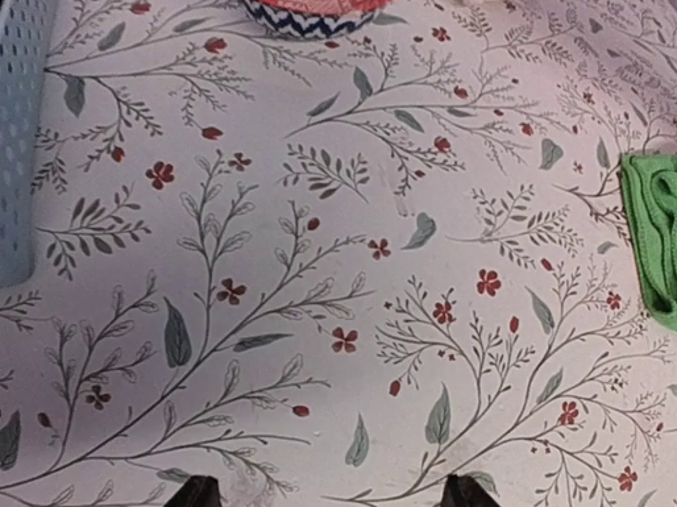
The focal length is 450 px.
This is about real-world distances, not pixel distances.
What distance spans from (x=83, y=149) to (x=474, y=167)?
0.243 meters

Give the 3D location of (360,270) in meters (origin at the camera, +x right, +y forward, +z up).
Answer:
(0.012, 0.240, -0.009)

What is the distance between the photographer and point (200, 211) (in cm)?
23.3

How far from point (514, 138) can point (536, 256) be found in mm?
88

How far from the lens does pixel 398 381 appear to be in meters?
0.223

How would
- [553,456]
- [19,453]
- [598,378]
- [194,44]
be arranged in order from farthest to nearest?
[194,44] → [598,378] → [553,456] → [19,453]

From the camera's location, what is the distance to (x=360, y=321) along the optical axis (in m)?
0.230

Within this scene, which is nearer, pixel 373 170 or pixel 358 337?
pixel 358 337

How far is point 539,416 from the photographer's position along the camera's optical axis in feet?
0.758

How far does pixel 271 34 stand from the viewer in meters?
0.286

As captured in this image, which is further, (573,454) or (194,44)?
(194,44)

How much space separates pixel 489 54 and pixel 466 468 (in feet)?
0.982

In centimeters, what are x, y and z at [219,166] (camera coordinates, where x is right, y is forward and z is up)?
(-6.7, 24.4, 4.9)

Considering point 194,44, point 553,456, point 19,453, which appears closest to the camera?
point 19,453

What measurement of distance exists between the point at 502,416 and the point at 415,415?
0.173ft

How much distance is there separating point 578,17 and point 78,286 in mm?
503

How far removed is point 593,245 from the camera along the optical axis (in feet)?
0.919

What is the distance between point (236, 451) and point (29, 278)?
14.3 centimetres

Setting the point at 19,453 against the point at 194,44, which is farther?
the point at 194,44

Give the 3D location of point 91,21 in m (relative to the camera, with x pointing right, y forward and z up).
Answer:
(-0.179, 0.265, 0.171)

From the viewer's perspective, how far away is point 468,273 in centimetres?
25.2

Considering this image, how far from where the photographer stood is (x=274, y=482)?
19.5 centimetres

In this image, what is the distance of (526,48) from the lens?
0.339m
